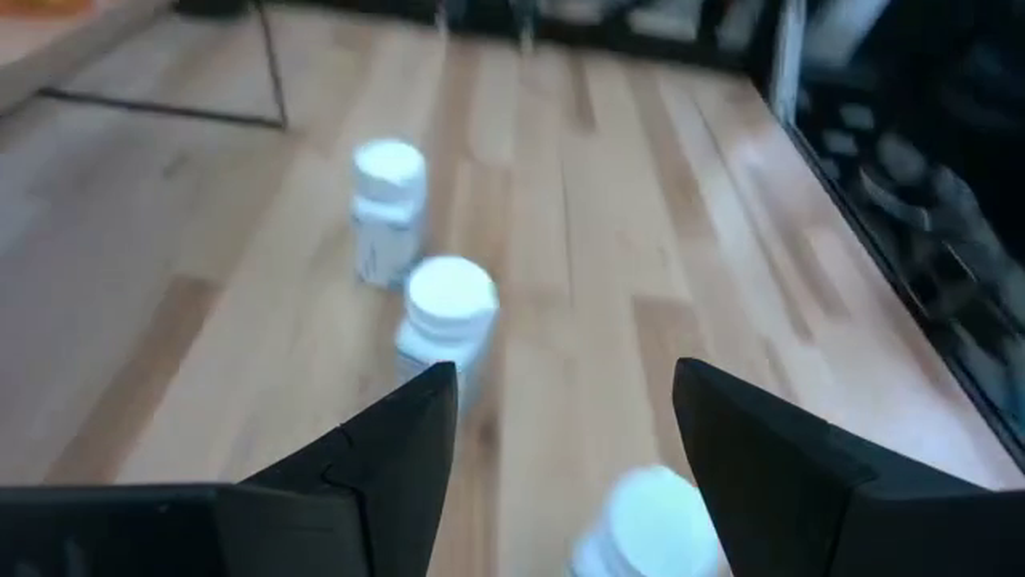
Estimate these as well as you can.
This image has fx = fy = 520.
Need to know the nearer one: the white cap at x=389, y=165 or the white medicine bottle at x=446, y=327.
Looks like the white medicine bottle.

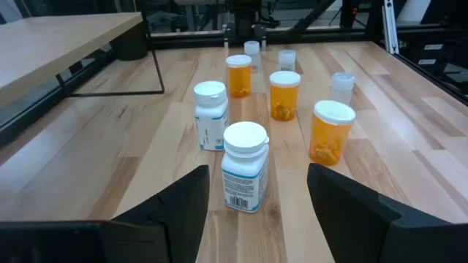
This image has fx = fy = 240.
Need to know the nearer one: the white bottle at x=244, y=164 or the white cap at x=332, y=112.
Looks like the white bottle.

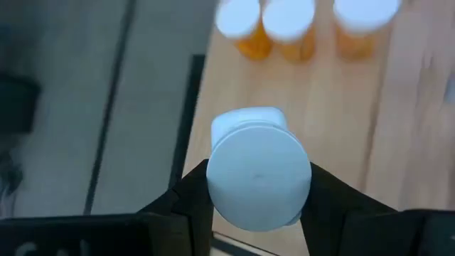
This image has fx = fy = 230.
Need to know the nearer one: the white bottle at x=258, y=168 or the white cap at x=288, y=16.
Looks like the white bottle.

